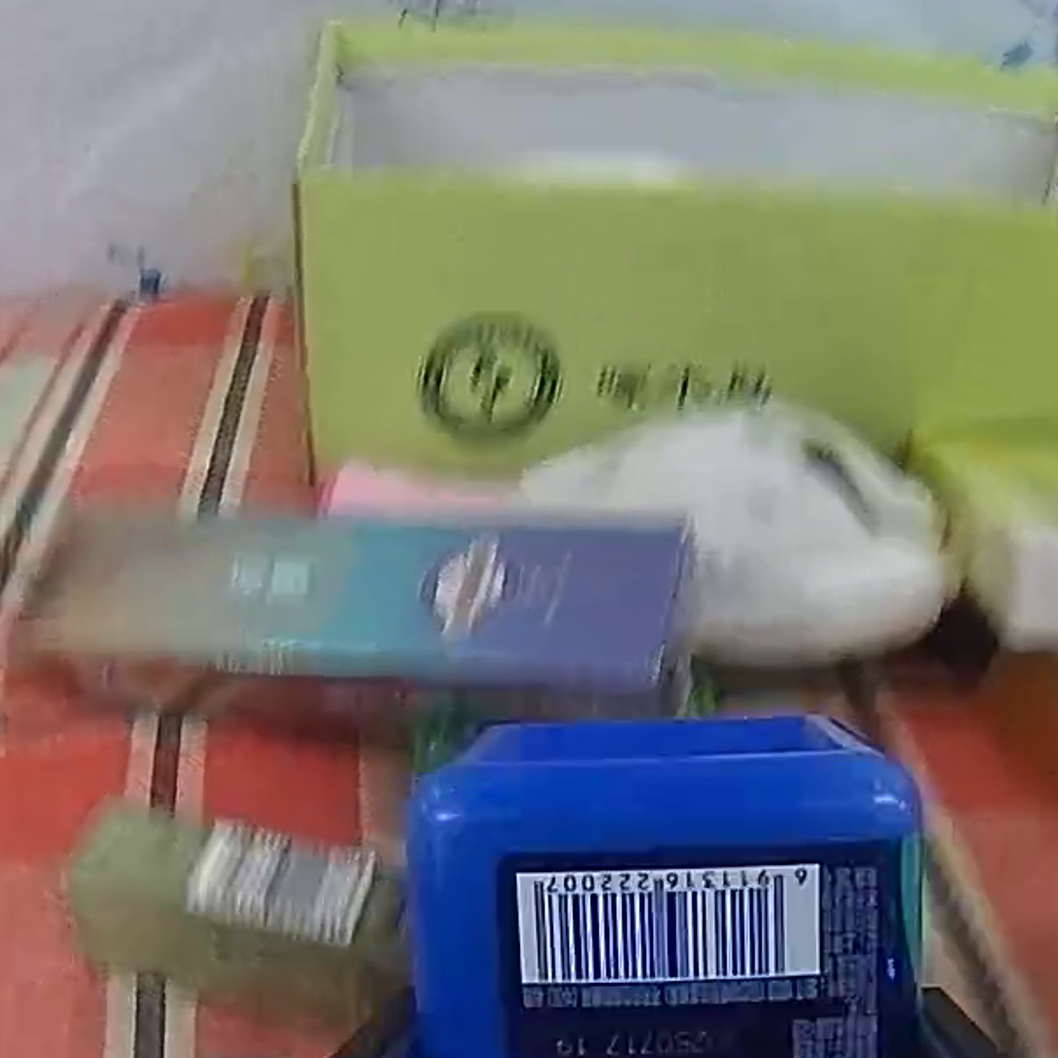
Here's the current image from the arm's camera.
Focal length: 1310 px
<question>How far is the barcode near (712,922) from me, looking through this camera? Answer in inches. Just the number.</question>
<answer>4.8</answer>
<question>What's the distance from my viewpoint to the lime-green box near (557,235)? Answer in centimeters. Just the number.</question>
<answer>29.4</answer>
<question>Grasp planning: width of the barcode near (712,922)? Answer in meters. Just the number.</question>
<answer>0.011</answer>
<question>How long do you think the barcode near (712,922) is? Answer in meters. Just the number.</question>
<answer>0.029</answer>
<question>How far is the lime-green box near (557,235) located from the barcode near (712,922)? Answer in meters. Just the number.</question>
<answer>0.218</answer>
